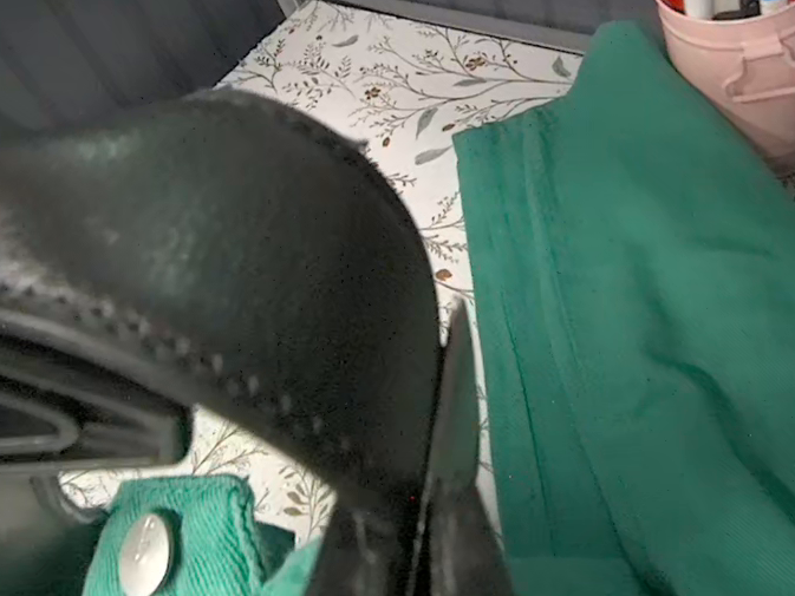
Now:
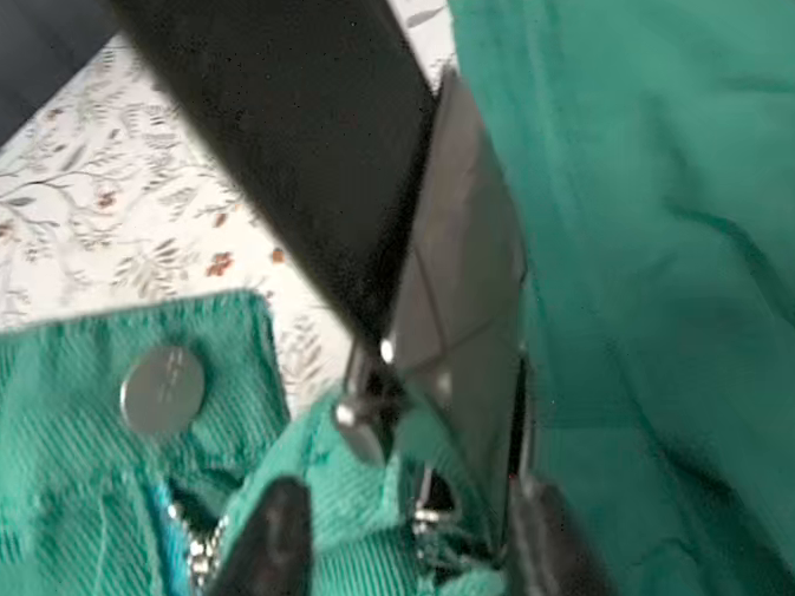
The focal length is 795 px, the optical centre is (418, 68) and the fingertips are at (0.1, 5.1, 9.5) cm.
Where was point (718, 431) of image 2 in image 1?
[683, 562]
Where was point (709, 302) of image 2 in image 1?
[679, 443]
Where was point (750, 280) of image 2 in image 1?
[714, 424]
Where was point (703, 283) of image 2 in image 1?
[674, 425]
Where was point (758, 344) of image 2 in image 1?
[720, 483]
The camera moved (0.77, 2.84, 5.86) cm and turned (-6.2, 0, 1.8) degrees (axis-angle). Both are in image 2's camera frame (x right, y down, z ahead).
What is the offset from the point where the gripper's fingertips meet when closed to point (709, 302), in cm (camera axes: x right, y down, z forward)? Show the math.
Same point in image 1: (679, 443)
Lens distortion: small, but non-square pixels can throw off triangulation
Depth by eye ≈ 31.1 cm
Right of the camera ≈ 11.4 cm
Down from the camera ≈ 8.6 cm
From the fingertips = (right, down, depth) − fingertips = (11.4, 8.6, 31.1) − (0.1, 5.1, 9.5) = (11.3, 3.5, 21.6) cm
Would closing now pinch that exact spot? no
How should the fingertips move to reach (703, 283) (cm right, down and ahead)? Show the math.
Same point in image 1: (674, 425)
Lens distortion: small, but non-square pixels can throw off triangulation
Depth by eye ≈ 31.8 cm
Right of the camera ≈ 11.4 cm
Down from the camera ≈ 8.1 cm
From the fingertips = (right, down, depth) − fingertips = (11.4, 8.1, 31.8) − (0.1, 5.1, 9.5) = (11.3, 3.0, 22.3) cm
Would closing now pinch that exact spot? no
